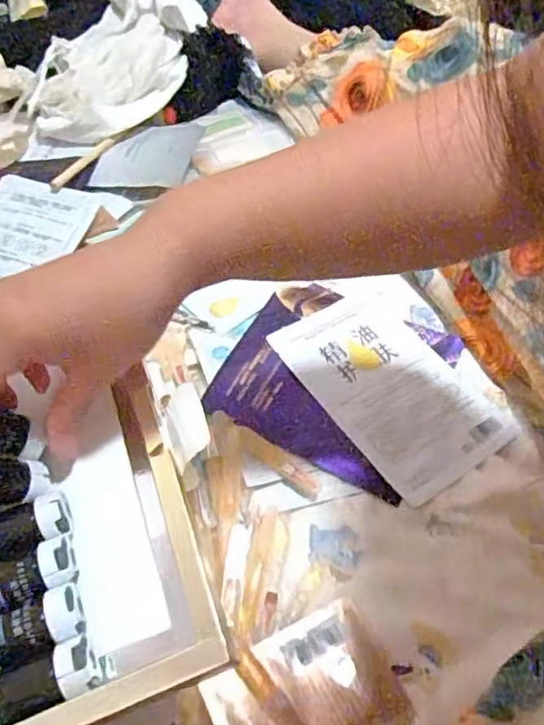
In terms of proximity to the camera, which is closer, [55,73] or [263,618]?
[263,618]

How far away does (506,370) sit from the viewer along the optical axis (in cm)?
46.2

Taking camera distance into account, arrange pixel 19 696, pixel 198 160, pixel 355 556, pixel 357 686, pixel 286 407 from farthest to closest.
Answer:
pixel 198 160
pixel 286 407
pixel 355 556
pixel 357 686
pixel 19 696

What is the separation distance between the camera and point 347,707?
33.2cm

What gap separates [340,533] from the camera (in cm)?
39.6

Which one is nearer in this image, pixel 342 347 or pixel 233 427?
pixel 233 427

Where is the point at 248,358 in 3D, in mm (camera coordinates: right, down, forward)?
(-18, -4, 462)

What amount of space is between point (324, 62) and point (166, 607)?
56.8 cm

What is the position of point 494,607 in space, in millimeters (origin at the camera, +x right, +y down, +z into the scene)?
(133, 147, 378)

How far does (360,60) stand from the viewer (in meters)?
0.602

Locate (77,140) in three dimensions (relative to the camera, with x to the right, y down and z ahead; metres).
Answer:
(-0.206, -0.235, 0.619)

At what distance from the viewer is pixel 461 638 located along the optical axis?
0.366 meters

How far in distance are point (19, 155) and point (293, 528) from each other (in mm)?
507

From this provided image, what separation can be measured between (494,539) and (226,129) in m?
0.484

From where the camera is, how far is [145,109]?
0.654 meters

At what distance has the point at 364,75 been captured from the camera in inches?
23.04

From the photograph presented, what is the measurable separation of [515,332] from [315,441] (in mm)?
167

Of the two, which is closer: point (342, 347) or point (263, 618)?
point (263, 618)

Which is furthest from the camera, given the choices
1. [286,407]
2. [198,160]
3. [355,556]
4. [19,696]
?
[198,160]

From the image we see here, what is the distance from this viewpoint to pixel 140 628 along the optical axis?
265 millimetres

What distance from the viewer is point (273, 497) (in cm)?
40.4

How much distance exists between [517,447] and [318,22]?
0.560 metres
